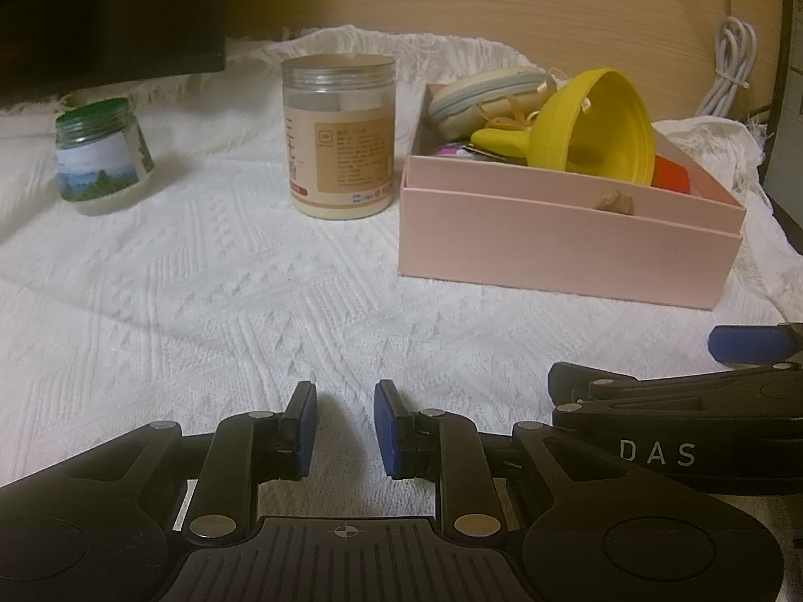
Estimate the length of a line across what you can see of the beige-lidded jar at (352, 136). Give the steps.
Physical span ≈ 6.9 cm
Edge pixels: (286, 136), (394, 136)
Apparent span = 394 - 286 = 108 px
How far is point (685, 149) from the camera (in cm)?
32.7
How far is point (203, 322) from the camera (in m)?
0.211
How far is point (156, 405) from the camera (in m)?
0.168
